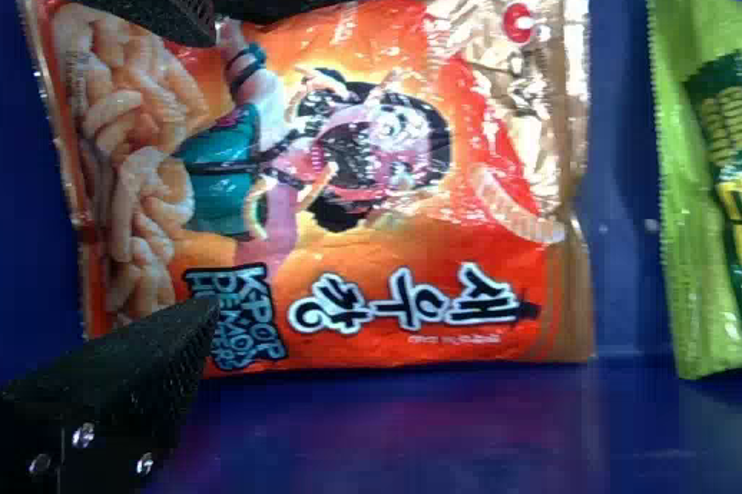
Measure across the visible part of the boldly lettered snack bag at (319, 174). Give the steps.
Actual size ≈ 21.0 cm
Edges: (67, 194), (584, 155)
Apparent size = √((584 - 67)² + (194 - 155)²) = 518 px
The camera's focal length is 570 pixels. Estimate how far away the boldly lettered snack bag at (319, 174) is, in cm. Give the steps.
Distance = focal length × actual size / apparent size = 570 × 21.0 / 518 = 23.1 cm
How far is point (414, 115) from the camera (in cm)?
21.4
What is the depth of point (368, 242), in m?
0.217
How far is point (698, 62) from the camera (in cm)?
22.3
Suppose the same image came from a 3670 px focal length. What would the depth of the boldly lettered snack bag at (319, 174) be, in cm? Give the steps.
Distance = focal length × actual size / apparent size = 3670 × 21.0 / 518 = 148.8 cm
